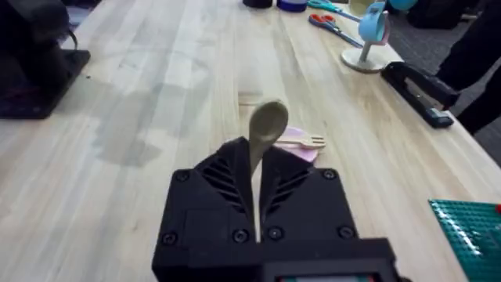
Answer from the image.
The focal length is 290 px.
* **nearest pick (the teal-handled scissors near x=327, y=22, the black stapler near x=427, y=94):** the black stapler
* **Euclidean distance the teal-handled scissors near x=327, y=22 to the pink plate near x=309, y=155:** 54.7 cm
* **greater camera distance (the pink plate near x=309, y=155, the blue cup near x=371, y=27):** the blue cup
